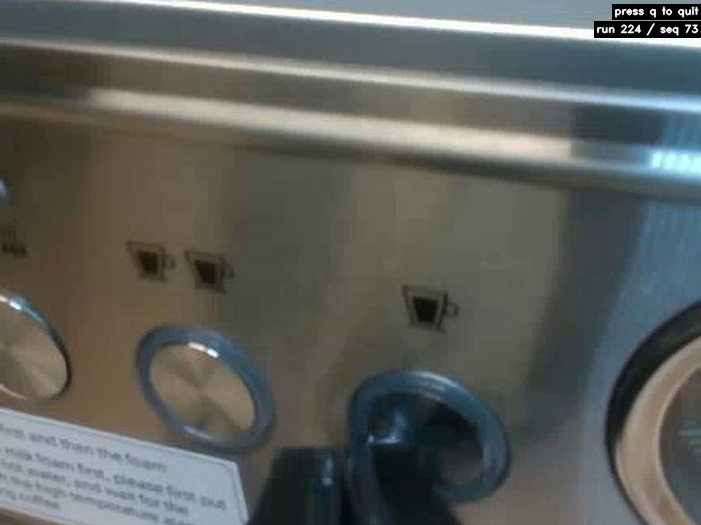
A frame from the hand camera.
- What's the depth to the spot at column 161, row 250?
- ~120 mm
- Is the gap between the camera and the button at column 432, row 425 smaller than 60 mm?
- no
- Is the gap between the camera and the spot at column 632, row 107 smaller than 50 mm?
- no
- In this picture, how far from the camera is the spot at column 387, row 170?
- ~104 mm
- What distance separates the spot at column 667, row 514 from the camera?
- ~115 mm
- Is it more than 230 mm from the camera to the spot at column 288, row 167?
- no
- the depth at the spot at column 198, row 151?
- ~110 mm
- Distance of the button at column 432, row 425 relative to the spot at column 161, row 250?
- ~39 mm
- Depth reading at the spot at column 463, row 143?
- ~100 mm
